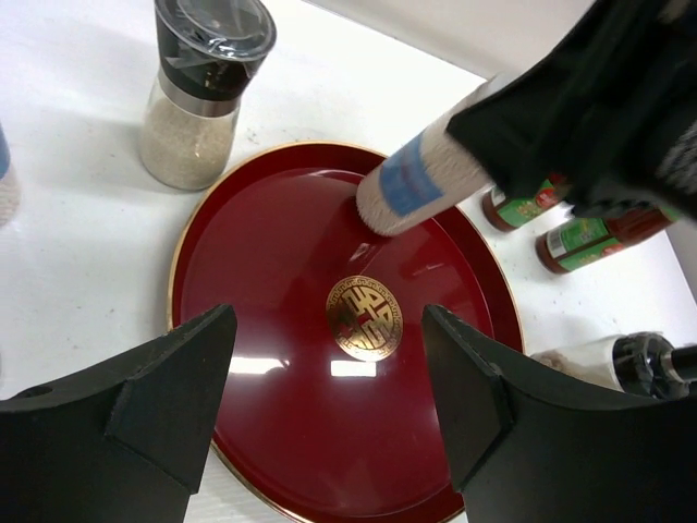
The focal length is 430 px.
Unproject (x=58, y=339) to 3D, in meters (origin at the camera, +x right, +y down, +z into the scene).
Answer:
(-0.163, 0.041, 0.243)

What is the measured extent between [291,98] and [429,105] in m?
0.184

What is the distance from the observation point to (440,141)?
0.910ft

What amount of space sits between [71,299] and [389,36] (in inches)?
18.29

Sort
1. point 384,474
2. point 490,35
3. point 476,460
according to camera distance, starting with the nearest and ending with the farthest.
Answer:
point 476,460 < point 384,474 < point 490,35

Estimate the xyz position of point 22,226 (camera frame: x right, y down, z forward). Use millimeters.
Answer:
(-195, -25, 257)

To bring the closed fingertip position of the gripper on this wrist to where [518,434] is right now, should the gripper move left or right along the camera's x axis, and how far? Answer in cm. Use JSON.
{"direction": "right", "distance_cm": 3.5}

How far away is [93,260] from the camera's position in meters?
0.268

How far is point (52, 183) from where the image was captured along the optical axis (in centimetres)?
27.4

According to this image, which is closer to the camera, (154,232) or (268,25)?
(268,25)

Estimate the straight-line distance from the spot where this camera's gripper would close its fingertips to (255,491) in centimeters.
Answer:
14.7

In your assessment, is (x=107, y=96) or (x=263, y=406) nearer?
(x=263, y=406)

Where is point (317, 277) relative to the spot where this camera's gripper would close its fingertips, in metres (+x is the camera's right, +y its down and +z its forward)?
(-0.013, -0.009, 0.186)

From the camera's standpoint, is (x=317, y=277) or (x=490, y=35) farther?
(x=490, y=35)

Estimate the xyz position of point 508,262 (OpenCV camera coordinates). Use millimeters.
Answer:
(180, -6, 455)

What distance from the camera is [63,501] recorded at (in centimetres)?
6.3

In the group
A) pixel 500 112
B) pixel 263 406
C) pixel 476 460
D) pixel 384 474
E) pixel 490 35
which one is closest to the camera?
pixel 476 460

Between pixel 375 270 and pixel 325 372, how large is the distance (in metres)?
0.101

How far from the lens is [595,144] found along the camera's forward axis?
18.4 centimetres

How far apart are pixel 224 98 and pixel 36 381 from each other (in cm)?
19.0

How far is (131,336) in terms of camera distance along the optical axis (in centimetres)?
26.1

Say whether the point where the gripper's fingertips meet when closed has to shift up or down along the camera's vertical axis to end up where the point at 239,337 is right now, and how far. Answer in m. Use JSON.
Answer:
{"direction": "down", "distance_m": 0.031}

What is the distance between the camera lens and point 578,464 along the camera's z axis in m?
0.055

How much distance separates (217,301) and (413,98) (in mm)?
341

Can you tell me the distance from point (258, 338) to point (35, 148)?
7.63 inches

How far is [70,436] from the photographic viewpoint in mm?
60

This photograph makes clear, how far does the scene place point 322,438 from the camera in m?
0.288
